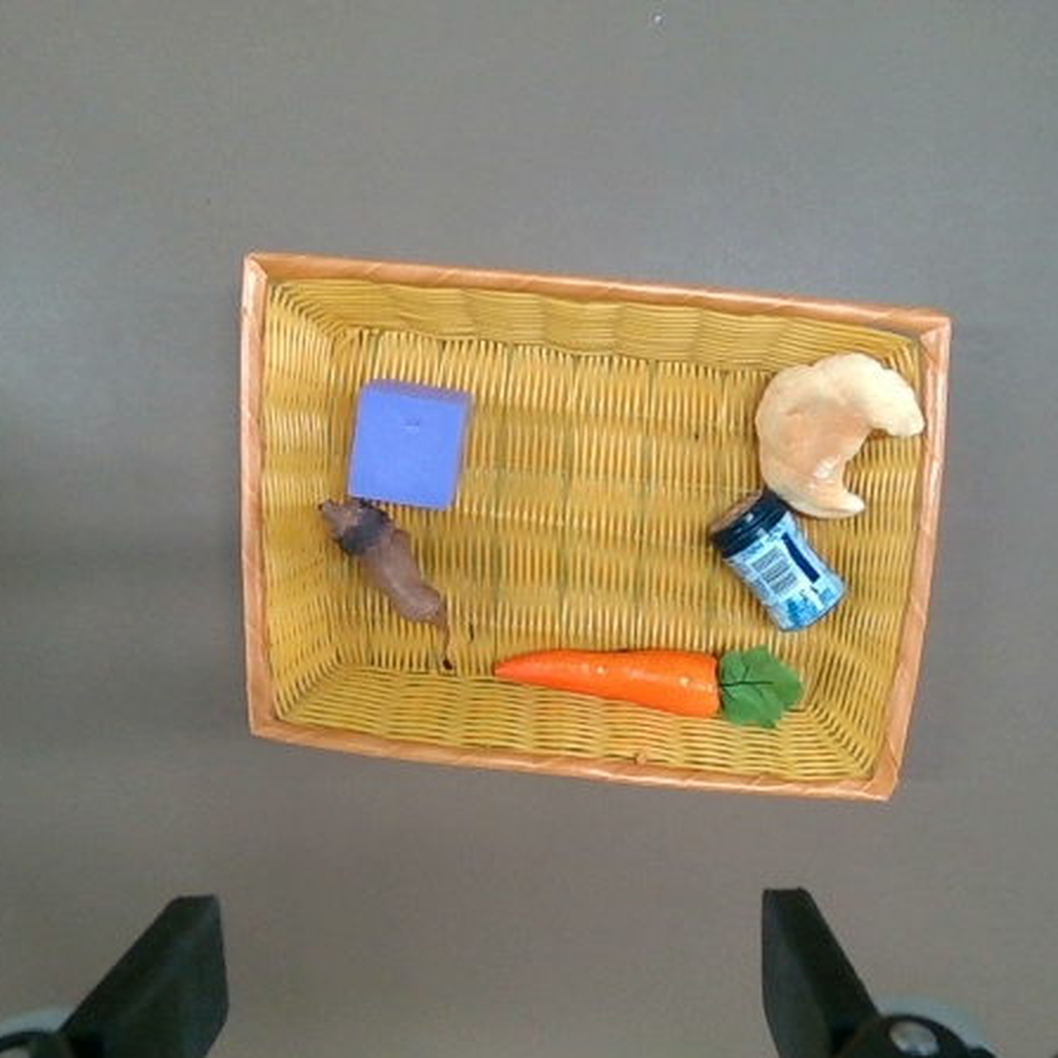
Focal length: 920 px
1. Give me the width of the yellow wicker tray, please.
15.4 inches.
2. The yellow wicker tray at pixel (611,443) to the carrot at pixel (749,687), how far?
6.8 inches.
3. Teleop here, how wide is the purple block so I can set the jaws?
2.4 inches.
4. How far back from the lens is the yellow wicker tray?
22.4 inches.
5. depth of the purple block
20.3 inches.
